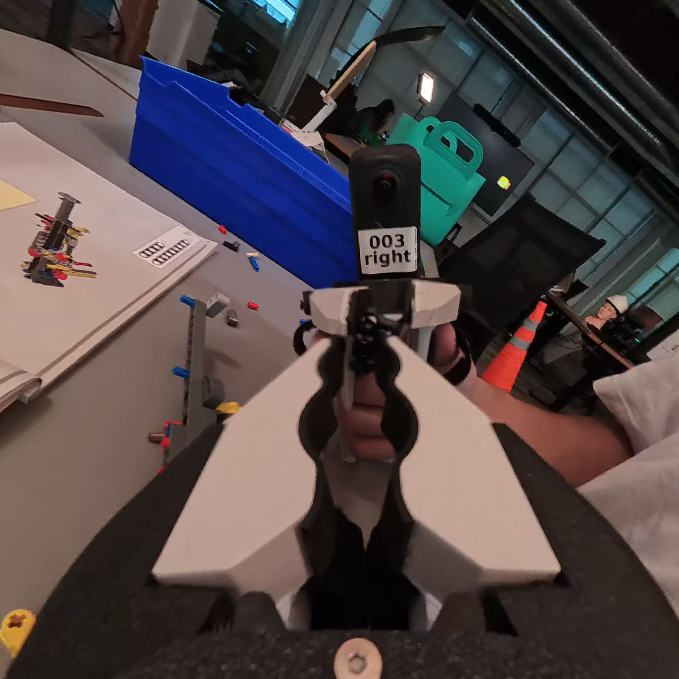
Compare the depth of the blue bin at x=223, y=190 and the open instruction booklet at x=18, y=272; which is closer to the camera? The open instruction booklet.
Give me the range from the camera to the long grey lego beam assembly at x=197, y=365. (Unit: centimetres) 23.8 centimetres.
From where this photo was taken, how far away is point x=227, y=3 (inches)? 220.6 inches.
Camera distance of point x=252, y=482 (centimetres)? 7.8 centimetres.
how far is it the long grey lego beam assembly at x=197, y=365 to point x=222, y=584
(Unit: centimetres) 19.0 centimetres.
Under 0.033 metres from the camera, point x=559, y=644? Nope.
